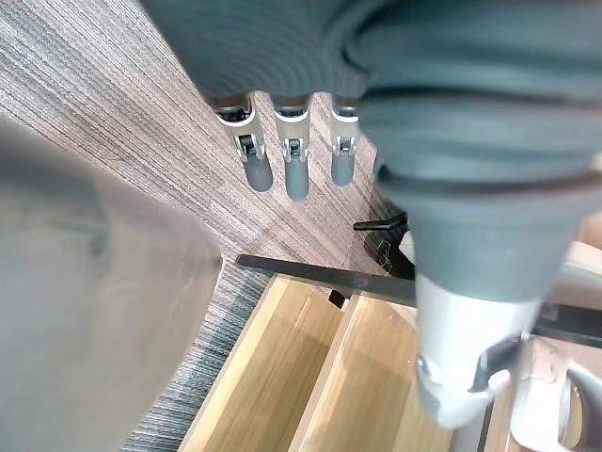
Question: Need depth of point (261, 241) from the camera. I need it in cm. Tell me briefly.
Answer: The depth is 58.5 cm.

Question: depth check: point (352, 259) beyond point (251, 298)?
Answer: Yes.

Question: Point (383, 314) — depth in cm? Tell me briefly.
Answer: It's about 34.3 cm away.

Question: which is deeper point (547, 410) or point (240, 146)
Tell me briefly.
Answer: Farther: point (547, 410)

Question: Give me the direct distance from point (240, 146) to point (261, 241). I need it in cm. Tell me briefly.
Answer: Roughly 44.9 cm in a straight line.

